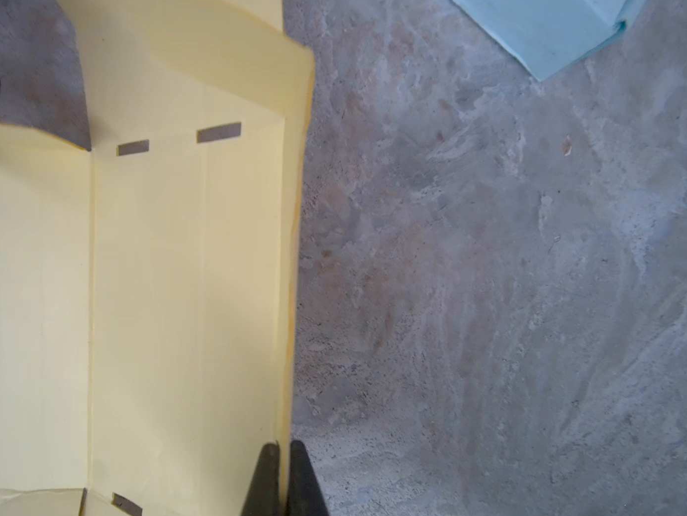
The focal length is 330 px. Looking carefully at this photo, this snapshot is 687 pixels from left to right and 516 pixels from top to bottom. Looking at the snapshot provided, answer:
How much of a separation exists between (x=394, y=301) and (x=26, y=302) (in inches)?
7.22

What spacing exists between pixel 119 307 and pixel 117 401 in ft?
0.125

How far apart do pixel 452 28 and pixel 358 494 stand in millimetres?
257

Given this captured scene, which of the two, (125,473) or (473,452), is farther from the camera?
(473,452)

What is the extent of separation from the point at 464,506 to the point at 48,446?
22.6 centimetres

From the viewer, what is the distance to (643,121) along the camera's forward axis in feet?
0.887

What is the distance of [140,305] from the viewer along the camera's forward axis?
12.3 cm

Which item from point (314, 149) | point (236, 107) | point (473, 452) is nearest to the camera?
point (236, 107)

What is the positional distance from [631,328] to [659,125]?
128 mm

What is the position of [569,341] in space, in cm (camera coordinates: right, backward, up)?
(13.7, -24.2, -5.0)

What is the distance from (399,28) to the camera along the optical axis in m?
0.208

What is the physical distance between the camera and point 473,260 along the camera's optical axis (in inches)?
8.62

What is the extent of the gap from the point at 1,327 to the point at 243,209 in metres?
0.124

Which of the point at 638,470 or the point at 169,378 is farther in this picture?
the point at 638,470

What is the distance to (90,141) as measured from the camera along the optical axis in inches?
5.23

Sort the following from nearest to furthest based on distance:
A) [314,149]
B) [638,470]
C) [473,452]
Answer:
[314,149] → [473,452] → [638,470]

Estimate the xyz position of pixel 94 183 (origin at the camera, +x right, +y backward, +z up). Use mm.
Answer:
(-111, -132, 31)

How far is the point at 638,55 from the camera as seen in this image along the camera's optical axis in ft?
0.889

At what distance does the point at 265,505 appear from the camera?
0.066 metres

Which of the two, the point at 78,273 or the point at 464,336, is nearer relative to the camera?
the point at 78,273

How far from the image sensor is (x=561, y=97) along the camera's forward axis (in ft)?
0.812

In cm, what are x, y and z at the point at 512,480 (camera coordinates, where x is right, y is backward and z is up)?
(9.8, -22.2, -12.5)

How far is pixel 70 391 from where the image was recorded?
129 mm
